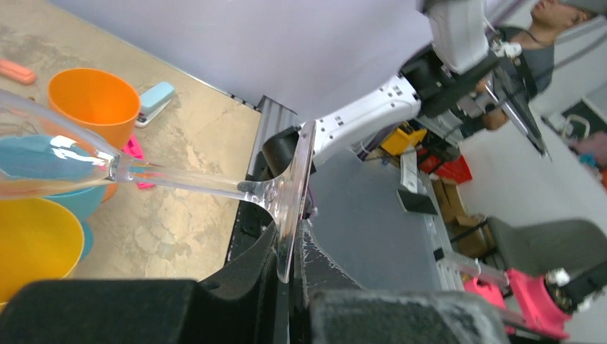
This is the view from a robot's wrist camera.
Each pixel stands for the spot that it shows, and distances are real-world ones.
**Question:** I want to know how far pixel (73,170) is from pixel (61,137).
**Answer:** Estimated: 1.4 cm.

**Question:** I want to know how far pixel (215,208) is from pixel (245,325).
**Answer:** Estimated: 49.1 cm.

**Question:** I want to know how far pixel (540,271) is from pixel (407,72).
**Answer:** Estimated: 211.0 cm.

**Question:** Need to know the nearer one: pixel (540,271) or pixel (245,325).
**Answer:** Pixel (245,325) is closer.

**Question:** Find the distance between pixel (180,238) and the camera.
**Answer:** Looks like 45.3 cm.

